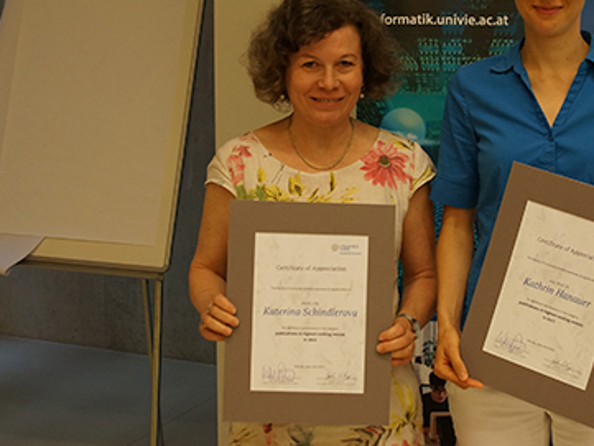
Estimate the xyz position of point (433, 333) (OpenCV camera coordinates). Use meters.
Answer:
(0.40, 0.32, 2.49)

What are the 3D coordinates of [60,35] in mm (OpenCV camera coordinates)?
(-885, -707, 3304)

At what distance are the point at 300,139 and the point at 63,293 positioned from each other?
4008 mm

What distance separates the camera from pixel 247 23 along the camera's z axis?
2787 mm

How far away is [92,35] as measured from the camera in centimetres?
326

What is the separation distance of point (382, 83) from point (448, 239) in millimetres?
363

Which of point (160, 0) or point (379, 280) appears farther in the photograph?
point (160, 0)

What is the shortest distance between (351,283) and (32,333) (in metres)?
4.45

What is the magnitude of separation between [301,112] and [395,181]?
0.24 meters

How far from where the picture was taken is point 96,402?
4.61 metres

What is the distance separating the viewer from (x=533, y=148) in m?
1.66

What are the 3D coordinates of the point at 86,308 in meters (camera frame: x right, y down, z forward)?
(-1.26, 0.51, 5.43)

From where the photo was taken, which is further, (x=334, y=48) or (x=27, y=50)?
(x=27, y=50)

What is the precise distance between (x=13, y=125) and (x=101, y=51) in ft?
1.42

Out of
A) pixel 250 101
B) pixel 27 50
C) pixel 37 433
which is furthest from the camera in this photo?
pixel 37 433

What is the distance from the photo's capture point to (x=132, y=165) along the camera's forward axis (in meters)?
3.12

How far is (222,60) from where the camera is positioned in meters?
2.80

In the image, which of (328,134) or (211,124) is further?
(211,124)

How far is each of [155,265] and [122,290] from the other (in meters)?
2.36

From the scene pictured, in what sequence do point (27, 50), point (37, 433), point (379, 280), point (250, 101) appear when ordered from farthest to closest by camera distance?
1. point (37, 433)
2. point (27, 50)
3. point (250, 101)
4. point (379, 280)

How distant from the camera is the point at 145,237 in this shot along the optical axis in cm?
304

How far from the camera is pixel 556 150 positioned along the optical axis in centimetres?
166

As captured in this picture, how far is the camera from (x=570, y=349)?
63.3 inches
